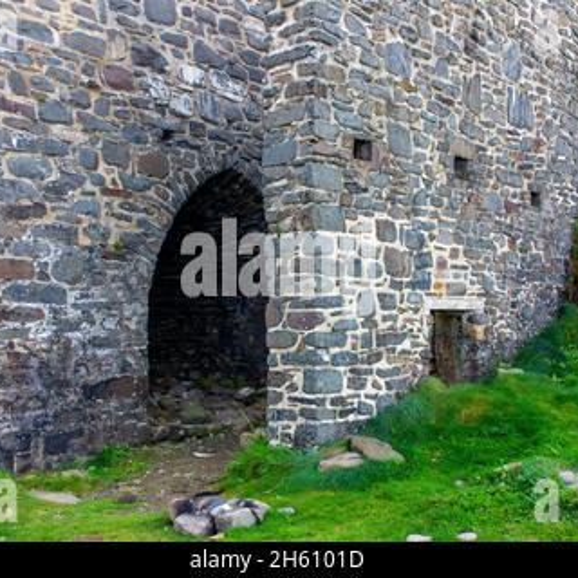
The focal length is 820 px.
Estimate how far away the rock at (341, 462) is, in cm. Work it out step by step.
Edge pixels: (318, 464), (364, 459)
Physical size ≈ 36.1 cm
Apparent size = √((364 − 318)² + (464 − 459)²) = 46 px
Depth = focal length × physical size / apparent size = 820 × 36.1 / 46 = 643.5 cm
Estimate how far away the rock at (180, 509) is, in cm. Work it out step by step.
Edge pixels: (168, 515), (194, 505)
Physical size ≈ 19.0 cm
Apparent size = √((194 − 168)² + (515 − 505)²) = 28 px
Depth = focal length × physical size / apparent size = 820 × 19.0 / 28 = 556.4 cm
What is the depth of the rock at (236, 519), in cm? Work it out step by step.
Edge pixels: (214, 521), (258, 513)
Physical size ≈ 29.9 cm
Apparent size = √((258 − 214)² + (521 − 513)²) = 45 px
Depth = focal length × physical size / apparent size = 820 × 29.9 / 45 = 544.8 cm
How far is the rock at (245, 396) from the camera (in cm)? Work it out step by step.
Edge pixels: (234, 394), (257, 394)
Physical size ≈ 29.9 cm
Apparent size = 257 − 234 = 23 px
Depth = focal length × physical size / apparent size = 820 × 29.9 / 23 = 1066.0 cm
